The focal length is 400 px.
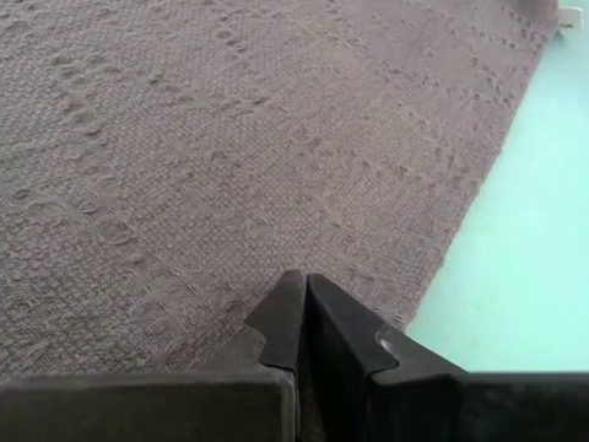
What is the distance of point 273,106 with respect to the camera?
0.475 ft

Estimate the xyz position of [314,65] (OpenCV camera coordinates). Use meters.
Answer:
(0.008, -0.063, 0.163)

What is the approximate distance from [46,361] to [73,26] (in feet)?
0.353

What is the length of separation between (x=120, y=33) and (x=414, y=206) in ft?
0.397

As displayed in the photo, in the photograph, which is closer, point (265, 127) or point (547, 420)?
point (547, 420)

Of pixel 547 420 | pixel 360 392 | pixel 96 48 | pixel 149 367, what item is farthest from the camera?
pixel 96 48

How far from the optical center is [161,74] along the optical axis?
5.22 inches

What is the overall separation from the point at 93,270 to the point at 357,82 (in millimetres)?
126

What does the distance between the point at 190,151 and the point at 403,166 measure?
8.1cm

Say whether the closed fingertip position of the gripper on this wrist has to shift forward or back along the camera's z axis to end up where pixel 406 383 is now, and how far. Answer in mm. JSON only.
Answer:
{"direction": "back", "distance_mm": 62}

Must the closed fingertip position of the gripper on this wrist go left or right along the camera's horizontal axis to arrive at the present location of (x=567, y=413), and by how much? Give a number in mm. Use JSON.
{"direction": "right", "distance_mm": 22}

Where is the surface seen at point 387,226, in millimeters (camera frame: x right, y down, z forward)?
(32, 2, 140)

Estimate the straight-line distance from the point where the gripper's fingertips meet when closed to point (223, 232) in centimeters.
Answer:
2.9

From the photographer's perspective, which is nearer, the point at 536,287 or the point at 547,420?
the point at 547,420

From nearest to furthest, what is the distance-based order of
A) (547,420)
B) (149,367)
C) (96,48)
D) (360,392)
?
(547,420)
(360,392)
(149,367)
(96,48)

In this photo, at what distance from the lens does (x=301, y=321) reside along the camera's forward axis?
0.256 feet

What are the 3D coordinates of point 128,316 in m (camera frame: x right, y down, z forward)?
(-0.042, 0.024, 0.096)

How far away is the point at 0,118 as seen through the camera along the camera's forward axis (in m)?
0.105

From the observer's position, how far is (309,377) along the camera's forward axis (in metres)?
0.094

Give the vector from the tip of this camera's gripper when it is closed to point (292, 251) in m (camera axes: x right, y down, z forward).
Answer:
(-0.003, -0.011, 0.012)

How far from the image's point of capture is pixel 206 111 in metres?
0.133

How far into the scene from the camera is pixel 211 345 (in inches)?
3.95

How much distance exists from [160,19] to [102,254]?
0.094m

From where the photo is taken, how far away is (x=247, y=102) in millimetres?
141

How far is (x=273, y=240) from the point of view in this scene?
12.1 cm
